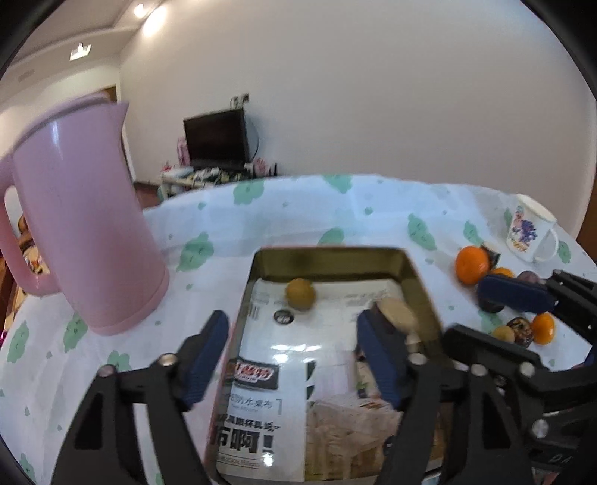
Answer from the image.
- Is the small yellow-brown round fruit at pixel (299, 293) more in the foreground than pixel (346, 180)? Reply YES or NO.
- YES
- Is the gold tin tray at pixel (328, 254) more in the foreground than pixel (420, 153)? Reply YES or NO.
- YES
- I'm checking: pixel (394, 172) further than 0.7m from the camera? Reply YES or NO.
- YES
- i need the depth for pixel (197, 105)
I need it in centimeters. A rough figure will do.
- About 166cm
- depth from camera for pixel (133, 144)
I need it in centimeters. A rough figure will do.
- About 272cm
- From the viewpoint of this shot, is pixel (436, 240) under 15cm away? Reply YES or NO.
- NO
